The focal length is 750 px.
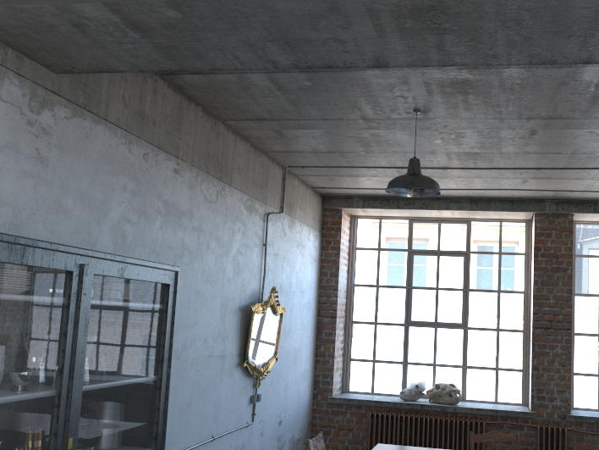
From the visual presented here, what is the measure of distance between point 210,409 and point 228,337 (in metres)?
0.79

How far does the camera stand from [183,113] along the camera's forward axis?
6.64 m

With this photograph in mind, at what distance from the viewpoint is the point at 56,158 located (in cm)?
482

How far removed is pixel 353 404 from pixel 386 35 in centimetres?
834

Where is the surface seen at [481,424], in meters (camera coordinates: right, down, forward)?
(2.64, 2.88, 10.73)

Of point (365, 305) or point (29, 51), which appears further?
point (365, 305)

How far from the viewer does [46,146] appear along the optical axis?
472cm

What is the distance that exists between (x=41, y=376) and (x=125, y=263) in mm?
922

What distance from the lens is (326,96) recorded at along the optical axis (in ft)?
21.2

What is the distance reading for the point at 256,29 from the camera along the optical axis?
381 centimetres

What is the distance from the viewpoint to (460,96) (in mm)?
6209

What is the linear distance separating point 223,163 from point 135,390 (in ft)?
10.9

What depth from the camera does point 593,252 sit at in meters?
11.4

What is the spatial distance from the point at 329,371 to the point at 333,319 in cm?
79

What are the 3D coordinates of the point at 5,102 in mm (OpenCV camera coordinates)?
(-1655, -693, 4339)

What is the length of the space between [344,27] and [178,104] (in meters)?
3.10

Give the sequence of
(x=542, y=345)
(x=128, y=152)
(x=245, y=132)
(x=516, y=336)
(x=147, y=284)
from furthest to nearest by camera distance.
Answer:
(x=516, y=336), (x=542, y=345), (x=245, y=132), (x=128, y=152), (x=147, y=284)

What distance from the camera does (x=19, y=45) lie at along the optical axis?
4.32m

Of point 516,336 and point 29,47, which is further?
point 516,336

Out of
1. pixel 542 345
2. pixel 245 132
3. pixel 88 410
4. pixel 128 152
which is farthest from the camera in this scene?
pixel 542 345

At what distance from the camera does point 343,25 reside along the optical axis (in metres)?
3.67

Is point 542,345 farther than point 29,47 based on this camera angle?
Yes

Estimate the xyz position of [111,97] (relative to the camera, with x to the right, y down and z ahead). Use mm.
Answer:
(-1342, -908, 5452)
